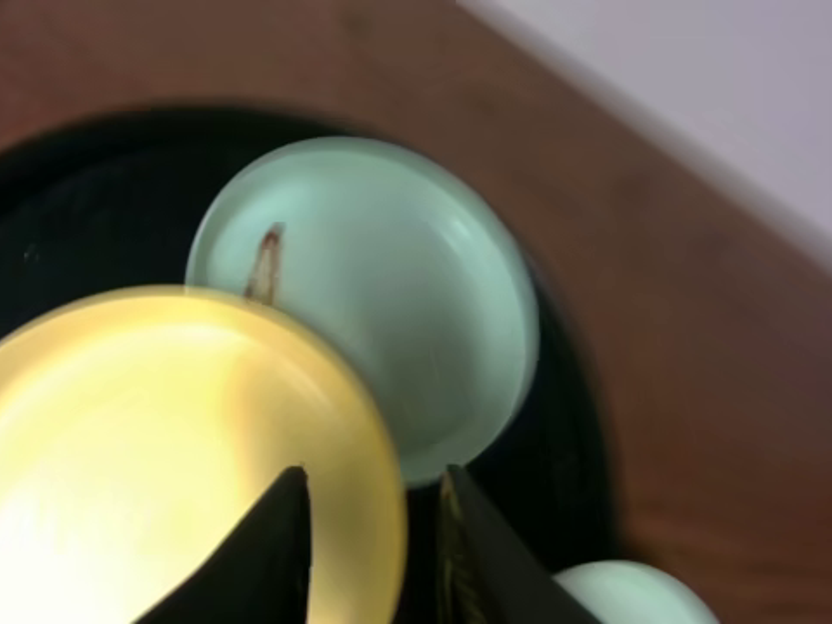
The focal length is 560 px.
> Which way is the small tray @ (66, 224) from the gripper, left or right?
Left.
> Still short of the small tray @ (66, 224) after the jaws advance 40 centimetres straight ahead?
No.
